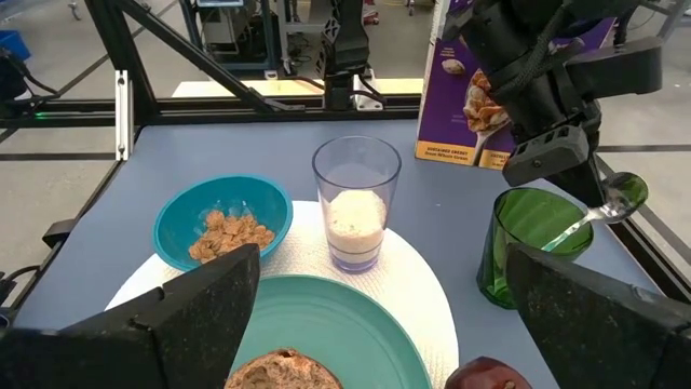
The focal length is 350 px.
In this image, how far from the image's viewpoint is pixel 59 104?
0.668 m

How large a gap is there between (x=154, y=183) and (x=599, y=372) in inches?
22.71

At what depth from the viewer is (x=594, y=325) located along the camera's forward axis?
7.2 cm

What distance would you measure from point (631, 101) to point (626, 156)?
768 millimetres

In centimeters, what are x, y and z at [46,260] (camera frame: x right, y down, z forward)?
(-36.5, 7.9, 41.9)

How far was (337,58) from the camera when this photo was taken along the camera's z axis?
574mm

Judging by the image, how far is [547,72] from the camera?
28.4 cm

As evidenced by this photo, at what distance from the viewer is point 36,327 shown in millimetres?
358

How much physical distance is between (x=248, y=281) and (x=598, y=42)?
49.1cm

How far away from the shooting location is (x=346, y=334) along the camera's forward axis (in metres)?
0.343

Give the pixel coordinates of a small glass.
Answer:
[354, 211]

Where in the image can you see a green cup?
(536,243)

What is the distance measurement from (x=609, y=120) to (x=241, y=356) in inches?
107.25

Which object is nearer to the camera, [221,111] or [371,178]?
[371,178]

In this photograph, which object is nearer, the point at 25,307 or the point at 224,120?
the point at 25,307

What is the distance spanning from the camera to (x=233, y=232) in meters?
0.425

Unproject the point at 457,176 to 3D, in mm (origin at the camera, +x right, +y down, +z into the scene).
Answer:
(172, -30, 547)

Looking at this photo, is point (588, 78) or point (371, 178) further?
point (371, 178)

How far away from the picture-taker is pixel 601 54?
27.3cm
